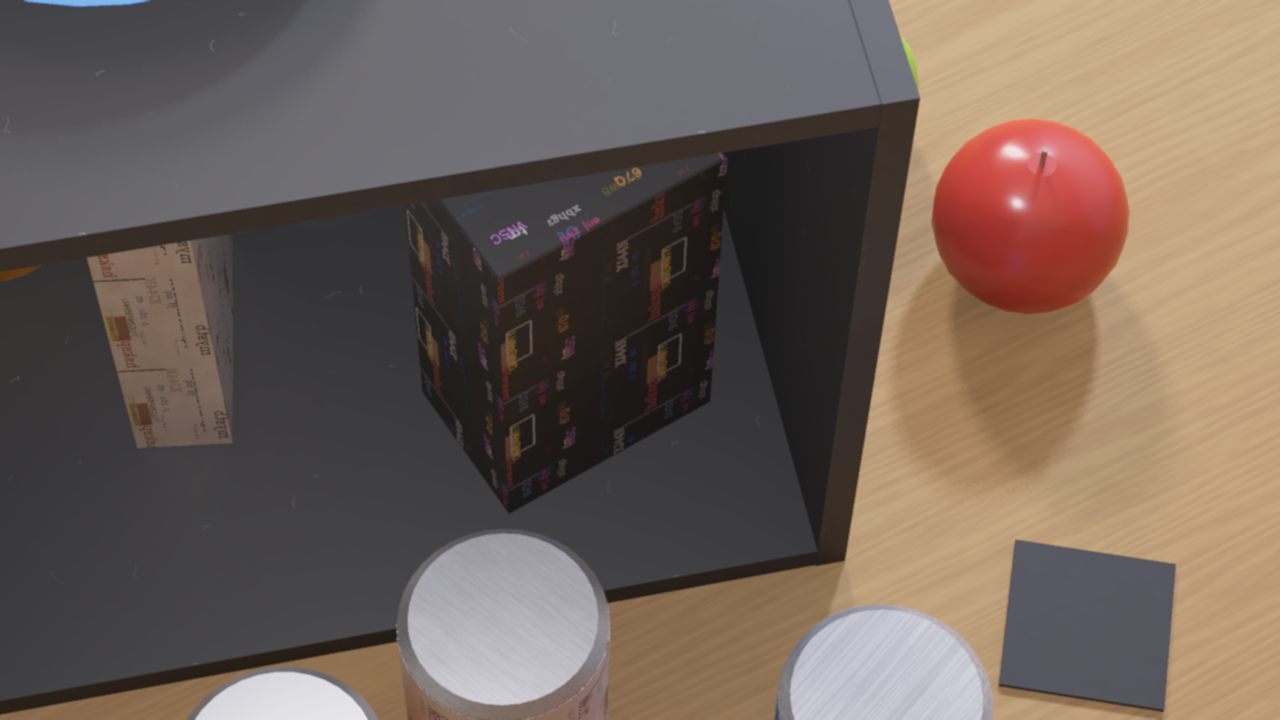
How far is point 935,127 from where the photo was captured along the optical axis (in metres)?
1.266

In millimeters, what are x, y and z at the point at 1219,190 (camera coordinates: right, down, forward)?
(247, -72, 1251)

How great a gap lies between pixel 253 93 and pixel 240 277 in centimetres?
32.1

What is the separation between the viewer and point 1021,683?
112.7 centimetres

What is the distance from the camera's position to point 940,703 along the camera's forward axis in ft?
3.295

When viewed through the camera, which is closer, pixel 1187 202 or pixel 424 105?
pixel 424 105

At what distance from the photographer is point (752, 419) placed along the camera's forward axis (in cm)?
117.5

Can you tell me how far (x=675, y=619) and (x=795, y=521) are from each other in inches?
2.40

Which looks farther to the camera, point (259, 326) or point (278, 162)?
point (259, 326)

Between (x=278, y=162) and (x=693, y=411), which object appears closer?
(x=278, y=162)

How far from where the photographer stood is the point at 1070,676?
1129 millimetres

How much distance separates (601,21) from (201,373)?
0.928ft

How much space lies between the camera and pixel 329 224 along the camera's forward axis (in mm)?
1221

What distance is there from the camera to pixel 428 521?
3.769ft

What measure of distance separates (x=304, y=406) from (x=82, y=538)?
10.2 cm

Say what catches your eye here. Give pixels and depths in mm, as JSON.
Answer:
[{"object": "tile", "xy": [1088, 625], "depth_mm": 1140}]

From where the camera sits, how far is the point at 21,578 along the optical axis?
1.133 meters

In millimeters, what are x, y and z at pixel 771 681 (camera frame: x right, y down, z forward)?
(50, 123, 1129)
